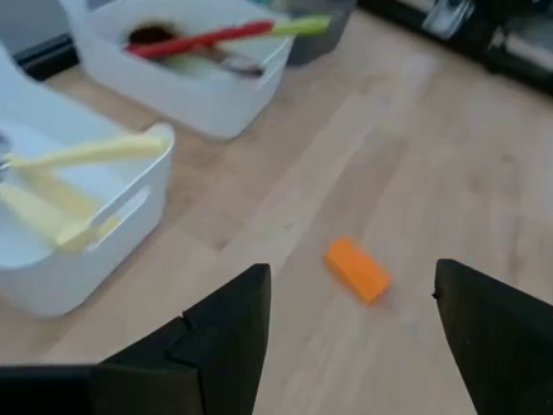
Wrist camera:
Query: Less than 20 cm from the camera: is that where the spot at x=203, y=89 is? Yes or no?
Result: No.
Query: I'd like the distance from the camera to the spot at x=511, y=186. In cm, please.
Result: 45.3 cm.
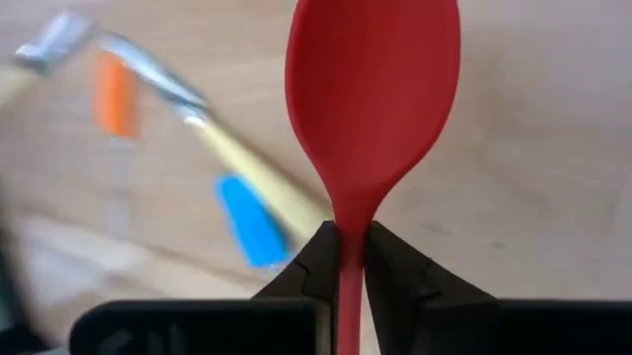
Query: Less than 30 cm from the camera: is that where the spot at x=21, y=320 is? Yes or no?
Result: No.
Query: I'd like the distance from the camera to the spot at x=271, y=39. In cm, please.
Result: 16.9 cm.
